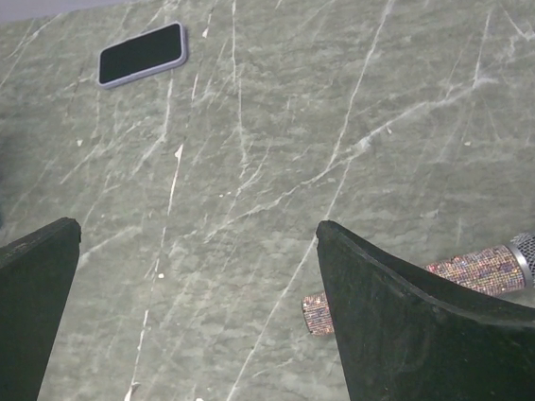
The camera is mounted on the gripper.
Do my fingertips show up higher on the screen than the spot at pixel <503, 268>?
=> yes
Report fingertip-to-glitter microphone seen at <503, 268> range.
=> roughly 0.319m
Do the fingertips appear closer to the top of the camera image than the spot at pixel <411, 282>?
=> yes
